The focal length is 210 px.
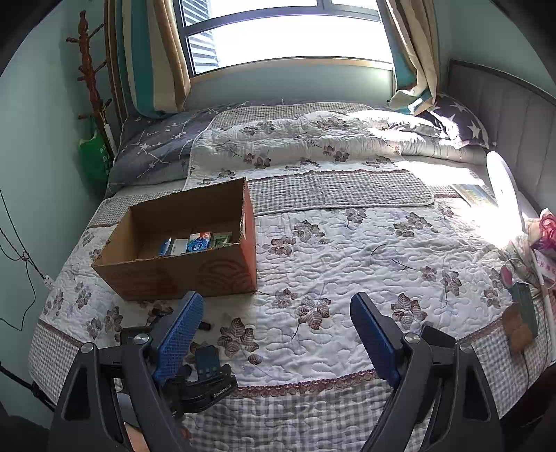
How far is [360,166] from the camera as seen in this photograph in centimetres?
67.3

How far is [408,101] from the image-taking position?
0.78m

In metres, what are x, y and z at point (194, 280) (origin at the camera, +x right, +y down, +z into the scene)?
(-0.139, 0.073, 0.346)

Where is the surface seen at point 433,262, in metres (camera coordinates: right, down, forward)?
(0.337, 0.053, 0.363)

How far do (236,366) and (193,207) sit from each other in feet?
1.22

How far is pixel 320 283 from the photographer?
380mm

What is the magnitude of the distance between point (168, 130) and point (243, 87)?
1.574 feet

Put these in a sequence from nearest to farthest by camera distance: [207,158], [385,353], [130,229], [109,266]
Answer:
[385,353] < [109,266] < [130,229] < [207,158]

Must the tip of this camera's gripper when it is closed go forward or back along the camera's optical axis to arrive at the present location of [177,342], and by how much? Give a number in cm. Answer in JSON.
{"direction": "back", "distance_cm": 4.8}

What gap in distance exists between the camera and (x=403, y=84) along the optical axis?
0.78 metres

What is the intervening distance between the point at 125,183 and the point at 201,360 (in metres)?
0.88

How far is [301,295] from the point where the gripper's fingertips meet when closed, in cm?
25.1

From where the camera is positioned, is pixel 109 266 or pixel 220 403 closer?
pixel 220 403

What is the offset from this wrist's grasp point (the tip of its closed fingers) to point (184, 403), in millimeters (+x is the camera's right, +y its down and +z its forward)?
(-90, 125, 19)

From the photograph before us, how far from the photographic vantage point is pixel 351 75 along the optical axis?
36.03 inches

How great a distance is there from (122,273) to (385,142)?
0.92 m

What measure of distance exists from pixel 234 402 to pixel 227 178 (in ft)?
2.18

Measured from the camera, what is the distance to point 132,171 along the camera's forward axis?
2.511 feet

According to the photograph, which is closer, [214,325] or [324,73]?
[214,325]

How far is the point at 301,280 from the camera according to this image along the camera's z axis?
39.2 centimetres

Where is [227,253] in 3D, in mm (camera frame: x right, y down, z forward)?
(-70, 23, 309)

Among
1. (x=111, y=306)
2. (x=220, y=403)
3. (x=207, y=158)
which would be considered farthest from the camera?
(x=207, y=158)

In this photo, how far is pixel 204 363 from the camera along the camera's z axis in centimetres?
28.7

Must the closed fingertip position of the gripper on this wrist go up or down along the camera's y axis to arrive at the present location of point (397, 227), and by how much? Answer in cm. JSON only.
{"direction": "up", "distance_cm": 6.0}

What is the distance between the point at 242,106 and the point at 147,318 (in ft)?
3.44

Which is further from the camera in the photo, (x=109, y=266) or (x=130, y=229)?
(x=130, y=229)

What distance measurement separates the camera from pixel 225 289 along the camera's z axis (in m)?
0.37
